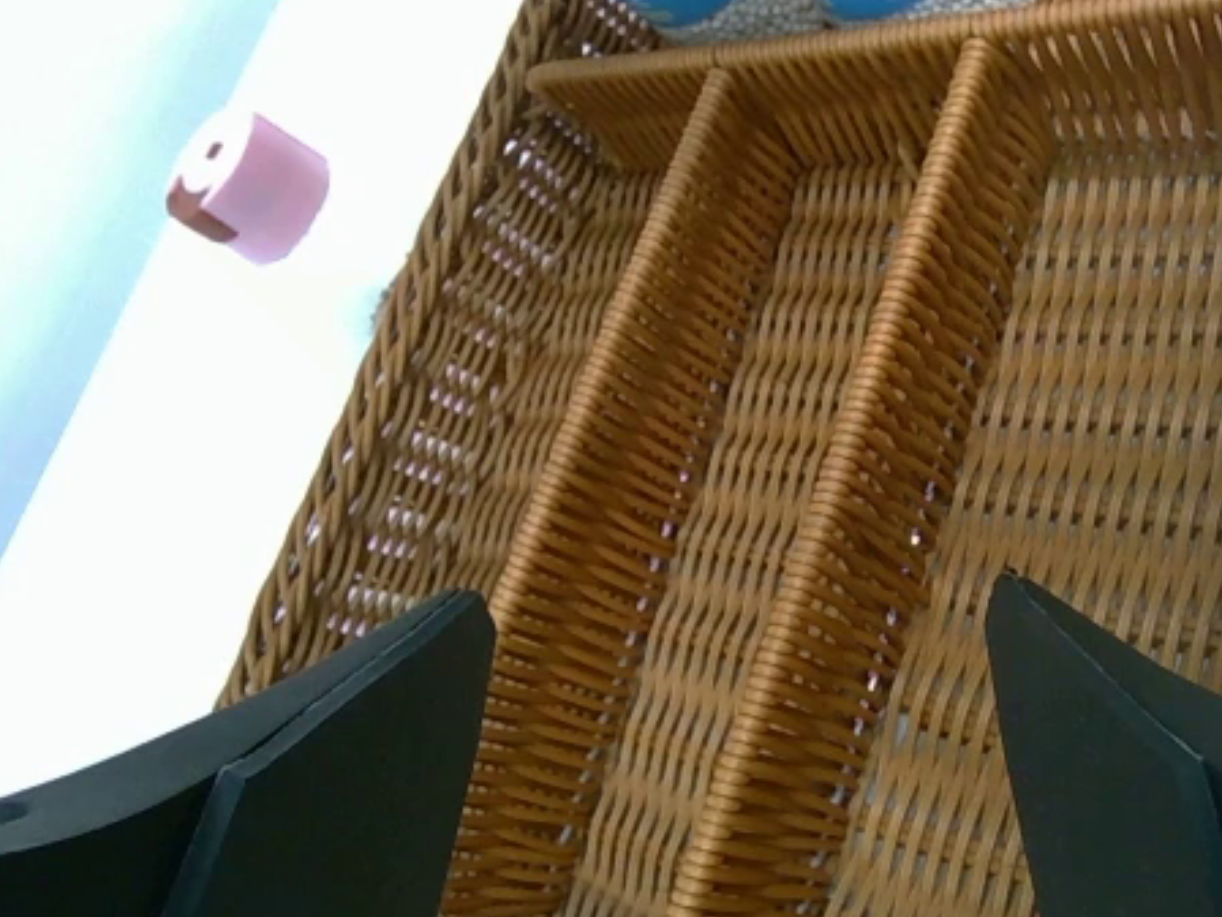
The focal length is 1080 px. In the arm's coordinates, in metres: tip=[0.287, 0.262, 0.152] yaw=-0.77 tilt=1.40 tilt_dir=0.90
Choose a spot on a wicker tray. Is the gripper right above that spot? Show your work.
Wicker tray: at (777, 344)
Going straight down, the gripper lands at: (1040, 771)
Error right in the image ≈ -0.062 m
Error up in the image ≈ 0.136 m
Image right, in the arm's axes = (cos(yaw), sin(yaw)) = (cos(-0.77), sin(-0.77)) = (0.718, -0.696)
Image up, in the arm's axes = (-sin(yaw), cos(yaw)) = (0.696, 0.718)
Move = error right × image right + error up × image up = -0.062 × (0.718, -0.696) + 0.136 × (0.696, 0.718) = (0.050, 0.141) m
New position = tip + move = (0.287, 0.262) + (0.050, 0.141) = (0.337, 0.403) m
Distance to move = √(0.050² + 0.141²) = 0.150 m
Lined up (within 0.02 m)? 0.150 ≥ 0.02, so no
